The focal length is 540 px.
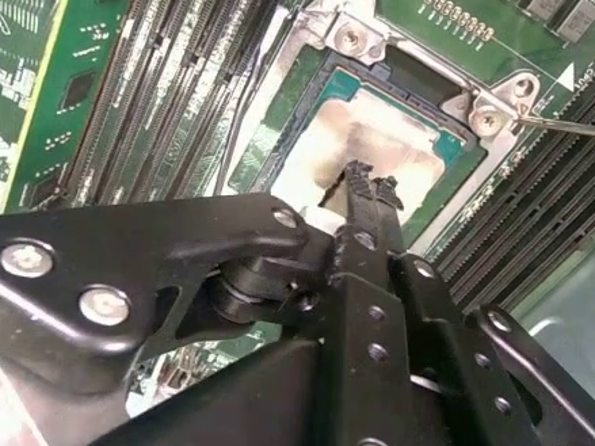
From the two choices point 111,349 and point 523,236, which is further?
point 523,236

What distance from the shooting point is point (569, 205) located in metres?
0.170

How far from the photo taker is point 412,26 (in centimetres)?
14.5

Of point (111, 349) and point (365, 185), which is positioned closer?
point (111, 349)

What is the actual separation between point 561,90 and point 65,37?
132 mm

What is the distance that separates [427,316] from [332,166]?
0.222ft

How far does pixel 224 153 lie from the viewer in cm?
16.8

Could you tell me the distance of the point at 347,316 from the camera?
3.39 inches

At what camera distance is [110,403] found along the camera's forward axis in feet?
0.227

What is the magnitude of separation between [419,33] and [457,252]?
7.5 centimetres

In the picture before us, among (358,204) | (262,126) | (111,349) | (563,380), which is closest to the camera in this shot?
(111,349)

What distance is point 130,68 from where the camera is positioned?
153 millimetres

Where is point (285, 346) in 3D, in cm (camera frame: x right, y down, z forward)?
(-0.2, 1.9, 8.4)

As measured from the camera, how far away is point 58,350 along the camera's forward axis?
0.213ft

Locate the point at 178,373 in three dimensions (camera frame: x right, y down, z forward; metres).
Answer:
(-0.046, 0.059, 0.211)

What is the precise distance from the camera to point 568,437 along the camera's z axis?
9.6 cm

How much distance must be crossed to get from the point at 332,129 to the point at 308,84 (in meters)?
0.014

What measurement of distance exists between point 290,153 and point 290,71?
0.92 inches

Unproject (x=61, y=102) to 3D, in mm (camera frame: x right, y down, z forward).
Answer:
(-59, -30, 137)

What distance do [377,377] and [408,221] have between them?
108 mm

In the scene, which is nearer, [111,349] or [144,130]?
[111,349]

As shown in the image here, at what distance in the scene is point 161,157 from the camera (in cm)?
16.9

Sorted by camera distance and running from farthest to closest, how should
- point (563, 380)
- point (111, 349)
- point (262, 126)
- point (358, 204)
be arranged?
point (262, 126)
point (358, 204)
point (563, 380)
point (111, 349)
